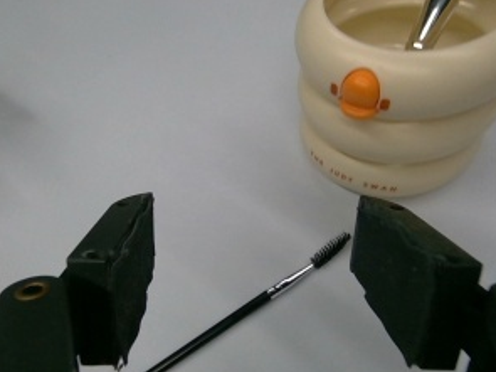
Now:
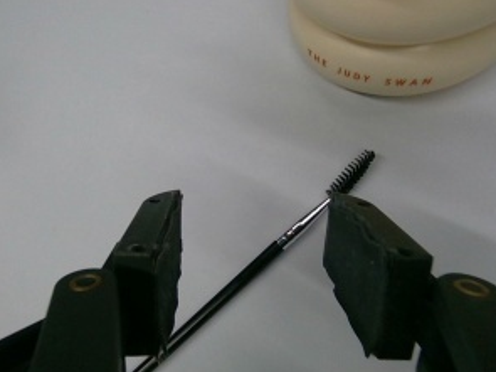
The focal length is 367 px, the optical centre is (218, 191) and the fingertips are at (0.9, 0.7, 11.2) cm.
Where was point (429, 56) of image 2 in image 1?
[395, 171]
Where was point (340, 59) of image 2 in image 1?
[333, 162]
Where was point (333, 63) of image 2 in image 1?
[328, 164]
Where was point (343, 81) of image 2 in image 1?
[333, 178]
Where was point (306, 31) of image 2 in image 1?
[312, 139]
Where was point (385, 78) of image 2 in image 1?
[364, 181]
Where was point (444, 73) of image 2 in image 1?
[406, 183]
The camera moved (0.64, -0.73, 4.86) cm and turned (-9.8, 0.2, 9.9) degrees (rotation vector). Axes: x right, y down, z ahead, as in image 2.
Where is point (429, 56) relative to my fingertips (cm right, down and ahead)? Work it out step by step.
Match in image 1: (395, 171)
Lens distortion: small
Corrected for the turn = (395, 171) rotated by (9.8, -0.2, -9.9) degrees = (387, 76)
Parallax in x = 387 - 429 = -42 px
Pixels from centre = 387 - 218 = 169 px
Depth = (focal length * move right - pixels from centre * move ahead) / parallax = (367 * 0.64 - 169 * 4.86) / (-42) = (234.88 - 821.34) / (-42) = -586.46 / (-42) = 14.0 cm
Right of the camera ~ 8.2 cm
Down from the camera ~ -5.2 cm
Offset = (right, down, depth) - fingertips = (8.2, -5.2, 14.0) - (0.9, 0.7, 11.2) = (7.3, -5.9, 2.8) cm
Would closing now pinch that exact spot? no
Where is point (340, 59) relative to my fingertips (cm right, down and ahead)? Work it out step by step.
Match in image 1: (333, 162)
Lens distortion: small
Corrected for the turn = (333, 162) rotated by (9.8, -0.2, -9.9) degrees = (323, 78)
Parallax in y = 78 - 59 = 19 px
Pixels from centre = 78 - 191 = -113 px
Depth = (focal length * move down - pixels from centre * move ahead) / parallax = (367 * (-0.73) - (-113) * 4.86) / 19 = (-267.91 - (-549.18)) / 19 = 281.27 / 19 = 14.8 cm
Right of the camera = (x - centre x) * depth / focal length = (340 - 218) * 14.8 / 367 = 4.9 cm
Down from the camera = (y - centre y) * depth / focal length = (59 - 191) * 14.8 / 367 = -5.3 cm
Offset = (right, down, depth) - fingertips = (4.9, -5.3, 14.8) - (0.9, 0.7, 11.2) = (4.0, -6.0, 3.6) cm
Would closing now pinch that exact spot? no
